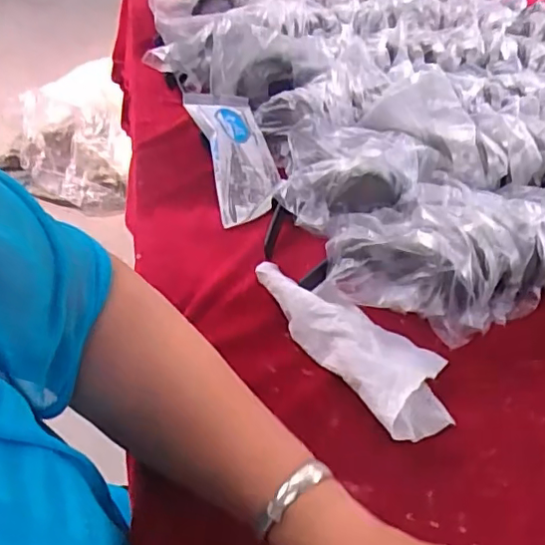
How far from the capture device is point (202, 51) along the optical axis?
0.74 metres

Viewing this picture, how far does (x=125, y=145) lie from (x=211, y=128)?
117.9 cm

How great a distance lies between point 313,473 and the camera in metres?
0.28

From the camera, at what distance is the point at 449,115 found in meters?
0.59

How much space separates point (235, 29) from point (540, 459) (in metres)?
0.54

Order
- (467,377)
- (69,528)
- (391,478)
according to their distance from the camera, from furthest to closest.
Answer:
(467,377)
(391,478)
(69,528)

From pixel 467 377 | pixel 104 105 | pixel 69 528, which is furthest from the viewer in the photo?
pixel 104 105

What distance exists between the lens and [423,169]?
52.5 cm

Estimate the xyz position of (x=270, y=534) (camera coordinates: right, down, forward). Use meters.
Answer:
(-0.001, 0.123, 0.270)

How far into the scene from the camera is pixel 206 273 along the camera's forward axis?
508mm

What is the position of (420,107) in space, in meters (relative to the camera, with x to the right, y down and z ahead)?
(0.154, -0.172, 0.602)

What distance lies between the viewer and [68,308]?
0.30m

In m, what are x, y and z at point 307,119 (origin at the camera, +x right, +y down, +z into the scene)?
(0.034, -0.150, 0.567)

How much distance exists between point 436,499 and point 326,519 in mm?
130

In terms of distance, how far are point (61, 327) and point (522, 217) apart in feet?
1.16

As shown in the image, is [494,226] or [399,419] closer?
[399,419]

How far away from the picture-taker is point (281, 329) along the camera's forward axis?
18.08 inches

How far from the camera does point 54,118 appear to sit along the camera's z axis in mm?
1854

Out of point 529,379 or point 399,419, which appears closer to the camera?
point 399,419

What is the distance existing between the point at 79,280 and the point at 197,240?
0.777 ft

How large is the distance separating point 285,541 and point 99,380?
143 millimetres

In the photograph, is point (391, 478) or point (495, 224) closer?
point (391, 478)

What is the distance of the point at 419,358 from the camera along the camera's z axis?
0.42 meters
